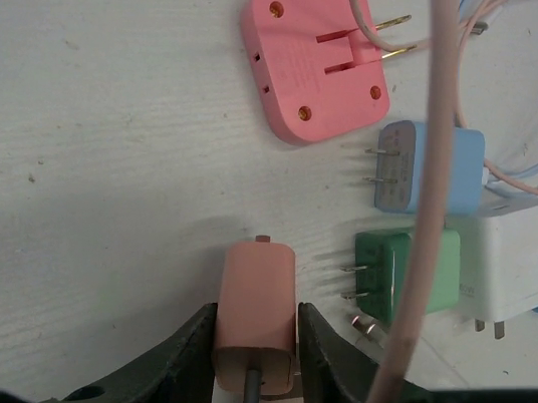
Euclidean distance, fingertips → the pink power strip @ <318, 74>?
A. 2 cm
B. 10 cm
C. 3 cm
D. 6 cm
B
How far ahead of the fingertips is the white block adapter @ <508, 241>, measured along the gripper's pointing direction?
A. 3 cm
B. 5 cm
B
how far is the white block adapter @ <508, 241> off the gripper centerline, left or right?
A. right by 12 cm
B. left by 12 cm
A
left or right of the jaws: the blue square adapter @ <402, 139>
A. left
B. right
B
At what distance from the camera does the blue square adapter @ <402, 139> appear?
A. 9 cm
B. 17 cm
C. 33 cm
B
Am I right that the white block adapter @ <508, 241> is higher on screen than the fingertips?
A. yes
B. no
A
